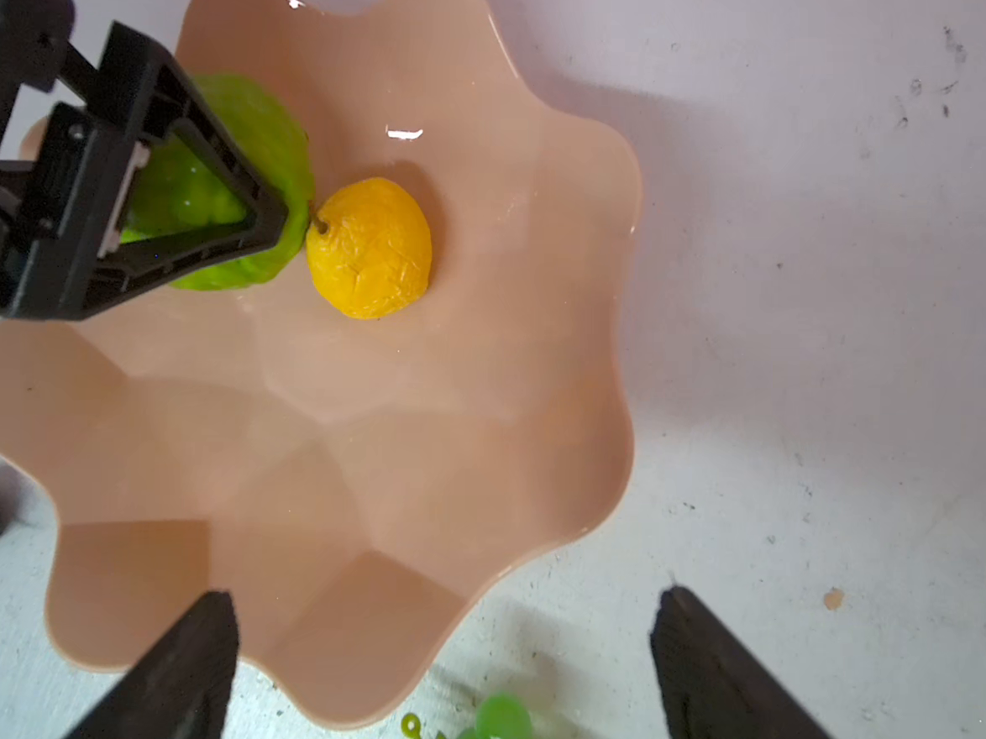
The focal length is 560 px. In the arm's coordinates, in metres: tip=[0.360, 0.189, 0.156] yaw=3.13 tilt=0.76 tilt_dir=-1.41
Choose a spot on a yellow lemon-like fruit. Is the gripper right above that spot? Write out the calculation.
Yellow lemon-like fruit: at (368, 243)
Where the gripper would land: (488, 546)
Error right in the picture ≈ -0.045 m
Error up in the picture ≈ 0.101 m
Picture right, in the arm's axes = (cos(yaw), sin(yaw)) = (cos(3.13), sin(3.13)) = (-1.000, 0.012)
Picture up, in the arm's axes = (-sin(yaw), cos(yaw)) = (-0.012, -1.000)
Move = error right × picture right + error up × picture up = -0.045 × (-1.000, 0.012) + 0.101 × (-0.012, -1.000) = (0.044, -0.102) m
Goal = tip + move = (0.360, 0.189) + (0.044, -0.102) = (0.404, 0.087) m
Length of the move = √(0.044² + (-0.102)²) = 0.111 m
Lined up (within 0.02 m)? 0.111 ≥ 0.02, so no
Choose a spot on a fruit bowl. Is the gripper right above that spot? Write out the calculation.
Fruit bowl: at (334, 466)
Where the gripper would land: (488, 546)
Error right in the picture ≈ -0.066 m
Error up in the picture ≈ 0.023 m
Picture right, in the arm's axes = (cos(yaw), sin(yaw)) = (cos(3.13), sin(3.13)) = (-1.000, 0.012)
Picture up, in the arm's axes = (-sin(yaw), cos(yaw)) = (-0.012, -1.000)
Move = error right × picture right + error up × picture up = -0.066 × (-1.000, 0.012) + 0.023 × (-0.012, -1.000) = (0.066, -0.024) m
Goal = tip + move = (0.360, 0.189) + (0.066, -0.024) = (0.426, 0.165) m
Length of the move = √(0.066² + (-0.024)²) = 0.070 m
Lined up (within 0.02 m)? 0.070 ≥ 0.02, so no
